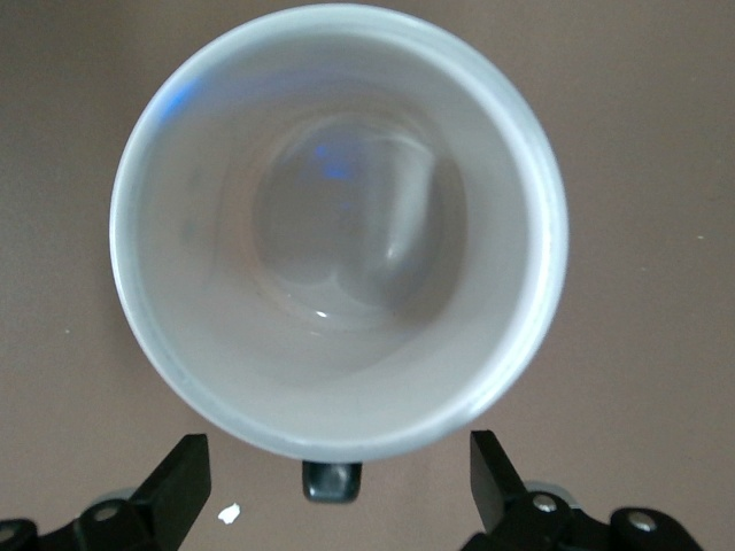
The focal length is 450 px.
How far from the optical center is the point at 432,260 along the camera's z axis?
0.180 m

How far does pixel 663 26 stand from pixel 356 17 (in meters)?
0.142

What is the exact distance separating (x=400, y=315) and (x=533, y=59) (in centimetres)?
11.1

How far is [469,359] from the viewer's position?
0.108 metres

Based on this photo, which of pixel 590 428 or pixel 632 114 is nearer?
pixel 632 114

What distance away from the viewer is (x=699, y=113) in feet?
0.566

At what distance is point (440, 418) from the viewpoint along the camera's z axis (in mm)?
96

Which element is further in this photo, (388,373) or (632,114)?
(632,114)

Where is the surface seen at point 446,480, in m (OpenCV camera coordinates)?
(0.034, 0.091, 0.199)

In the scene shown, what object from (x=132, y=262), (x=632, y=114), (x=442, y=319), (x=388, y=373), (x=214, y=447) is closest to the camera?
(x=132, y=262)

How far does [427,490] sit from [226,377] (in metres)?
0.138

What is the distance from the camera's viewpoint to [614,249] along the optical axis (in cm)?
18.2

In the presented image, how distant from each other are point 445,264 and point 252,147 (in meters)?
0.088

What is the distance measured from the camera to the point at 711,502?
20.5cm

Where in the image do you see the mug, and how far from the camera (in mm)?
(338, 229), 177 mm

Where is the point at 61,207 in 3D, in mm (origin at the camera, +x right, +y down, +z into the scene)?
(-121, -27, 172)

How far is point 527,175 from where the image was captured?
9.7 centimetres

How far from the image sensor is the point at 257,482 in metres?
0.196
